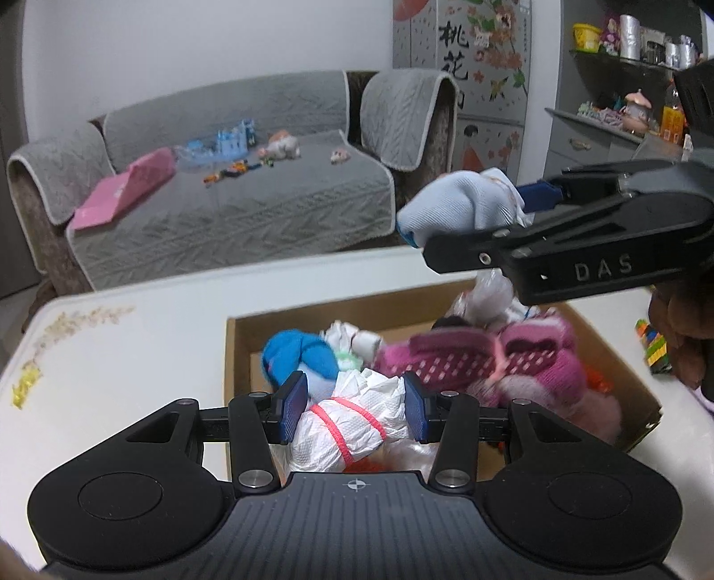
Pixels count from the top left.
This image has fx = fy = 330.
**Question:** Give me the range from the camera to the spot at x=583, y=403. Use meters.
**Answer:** 0.193m.

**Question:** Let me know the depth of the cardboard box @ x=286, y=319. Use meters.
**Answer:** 0.287m.

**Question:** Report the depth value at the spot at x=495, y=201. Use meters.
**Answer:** 0.143m.

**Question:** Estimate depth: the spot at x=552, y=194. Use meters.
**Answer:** 0.172m.

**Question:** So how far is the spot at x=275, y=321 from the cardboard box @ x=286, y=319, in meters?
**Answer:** 0.010m.

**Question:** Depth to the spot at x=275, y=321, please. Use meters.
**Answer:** 0.284m.

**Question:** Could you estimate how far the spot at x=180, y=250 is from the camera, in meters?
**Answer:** 0.962m.

